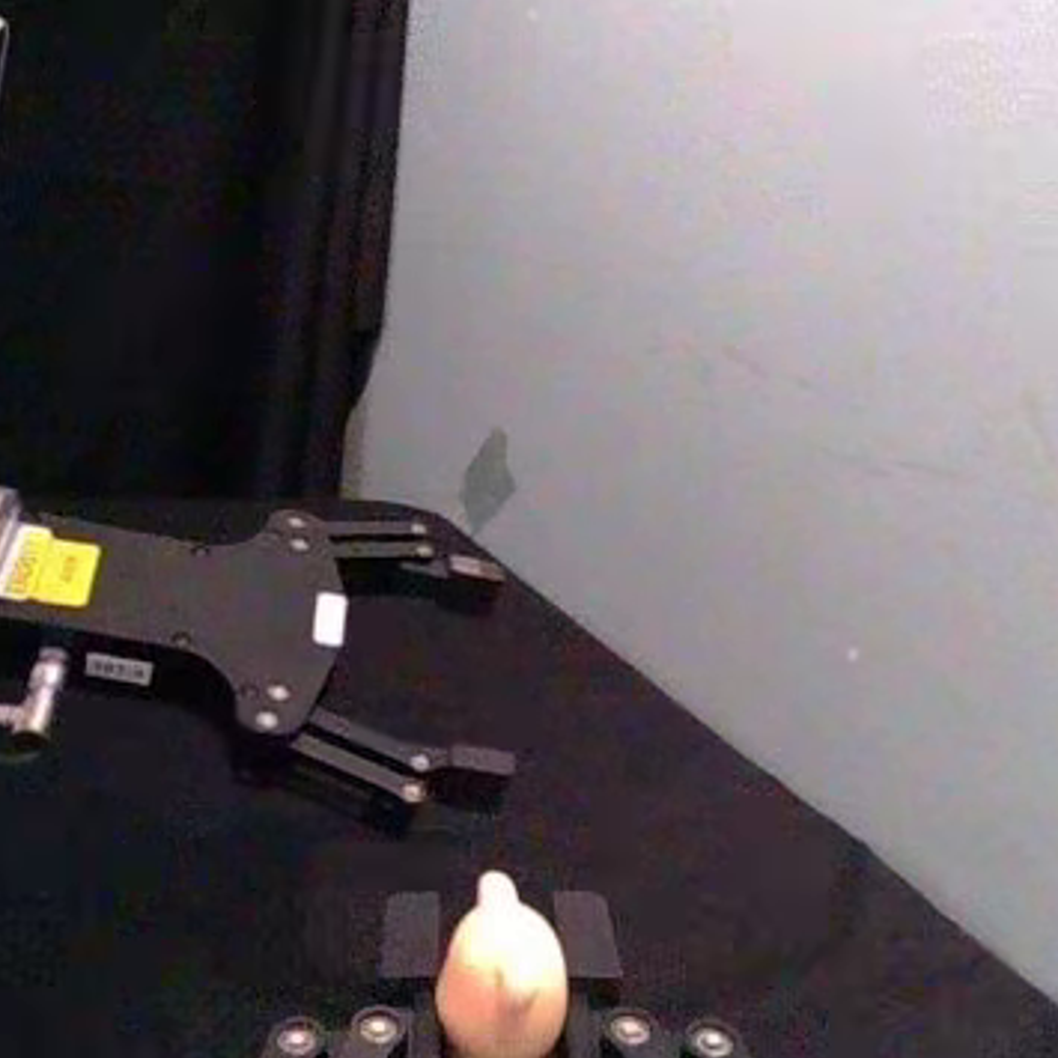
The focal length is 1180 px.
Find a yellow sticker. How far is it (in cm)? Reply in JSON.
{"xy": [46, 570], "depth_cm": 32.6}
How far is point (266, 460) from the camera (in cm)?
97.1
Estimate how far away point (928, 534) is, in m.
0.494
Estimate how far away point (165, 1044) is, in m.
0.351
